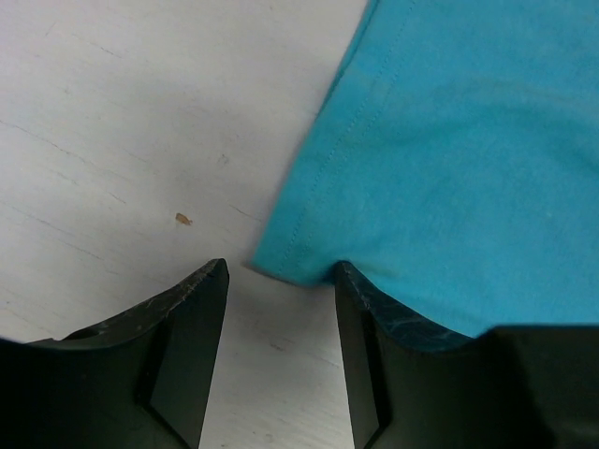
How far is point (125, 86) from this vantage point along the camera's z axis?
5.63 inches

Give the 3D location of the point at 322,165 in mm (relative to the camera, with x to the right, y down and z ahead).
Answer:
(12, -25, 146)

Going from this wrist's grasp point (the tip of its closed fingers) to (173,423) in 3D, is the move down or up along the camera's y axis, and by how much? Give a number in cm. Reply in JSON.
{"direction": "down", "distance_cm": 3.0}

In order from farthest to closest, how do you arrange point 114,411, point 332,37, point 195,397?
point 332,37 → point 195,397 → point 114,411

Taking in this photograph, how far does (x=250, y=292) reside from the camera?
0.155m

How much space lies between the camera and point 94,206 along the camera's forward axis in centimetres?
15.0

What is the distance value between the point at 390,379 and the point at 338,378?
10.4cm

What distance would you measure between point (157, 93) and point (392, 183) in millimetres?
99

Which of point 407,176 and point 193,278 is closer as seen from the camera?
point 193,278

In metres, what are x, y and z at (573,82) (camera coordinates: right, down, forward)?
(0.108, -0.056, 0.140)

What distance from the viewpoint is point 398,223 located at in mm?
149

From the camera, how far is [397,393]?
0.198 ft

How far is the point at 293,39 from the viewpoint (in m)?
0.139

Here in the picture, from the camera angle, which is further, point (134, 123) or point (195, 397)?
point (134, 123)

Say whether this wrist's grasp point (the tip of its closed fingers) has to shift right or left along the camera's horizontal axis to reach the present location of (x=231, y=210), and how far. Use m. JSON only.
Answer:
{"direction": "left", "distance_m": 0.019}

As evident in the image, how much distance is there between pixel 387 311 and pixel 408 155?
76 mm

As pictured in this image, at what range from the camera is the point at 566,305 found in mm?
152

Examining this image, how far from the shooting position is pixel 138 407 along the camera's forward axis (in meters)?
0.069

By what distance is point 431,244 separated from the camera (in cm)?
15.0

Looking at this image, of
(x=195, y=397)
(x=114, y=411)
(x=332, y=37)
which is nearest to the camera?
(x=114, y=411)

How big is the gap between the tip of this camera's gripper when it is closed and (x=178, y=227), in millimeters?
45

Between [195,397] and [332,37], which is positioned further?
[332,37]

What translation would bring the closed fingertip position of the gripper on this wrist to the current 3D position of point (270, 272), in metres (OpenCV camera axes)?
(-0.004, 0.002, 0.003)

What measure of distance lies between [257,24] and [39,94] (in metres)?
0.090

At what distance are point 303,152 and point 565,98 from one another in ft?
0.339

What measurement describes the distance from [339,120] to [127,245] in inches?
3.95

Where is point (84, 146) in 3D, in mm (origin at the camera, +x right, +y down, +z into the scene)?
(-84, -33, 147)
